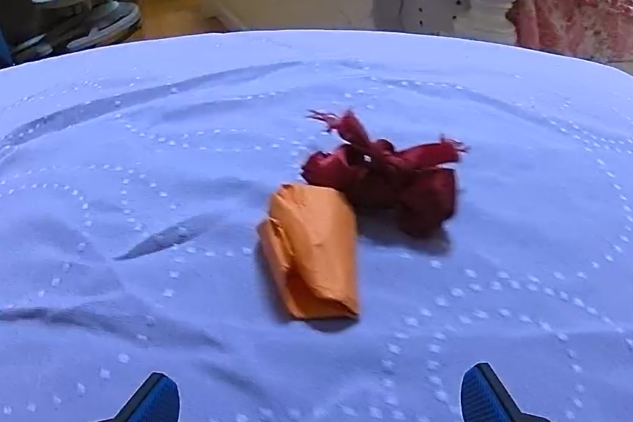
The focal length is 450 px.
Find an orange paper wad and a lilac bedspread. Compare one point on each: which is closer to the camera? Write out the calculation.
Orange paper wad: at (310, 228), depth ≈ 15.4 cm
Lilac bedspread: at (45, 235), depth ≈ 18.1 cm
Compare the depths: 15.4 < 18.1
Closer to the camera: orange paper wad
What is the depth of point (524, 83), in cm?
25.8
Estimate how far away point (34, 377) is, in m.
0.134
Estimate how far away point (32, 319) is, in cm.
15.1
